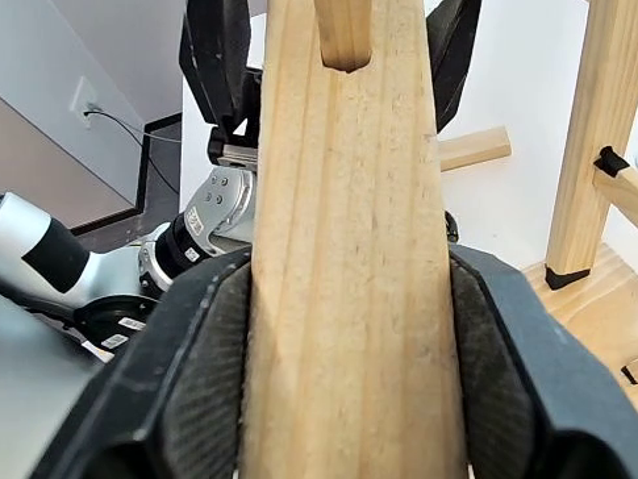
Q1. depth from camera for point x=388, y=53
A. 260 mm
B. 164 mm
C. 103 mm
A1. C

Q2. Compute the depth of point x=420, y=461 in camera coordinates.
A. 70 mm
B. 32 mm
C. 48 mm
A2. A

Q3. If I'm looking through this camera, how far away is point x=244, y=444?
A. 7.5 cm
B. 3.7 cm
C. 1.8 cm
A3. A

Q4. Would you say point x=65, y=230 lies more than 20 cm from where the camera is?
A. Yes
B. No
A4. A

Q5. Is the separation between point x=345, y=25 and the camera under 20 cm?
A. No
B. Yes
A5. B

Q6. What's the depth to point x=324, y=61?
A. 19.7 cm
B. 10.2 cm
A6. B

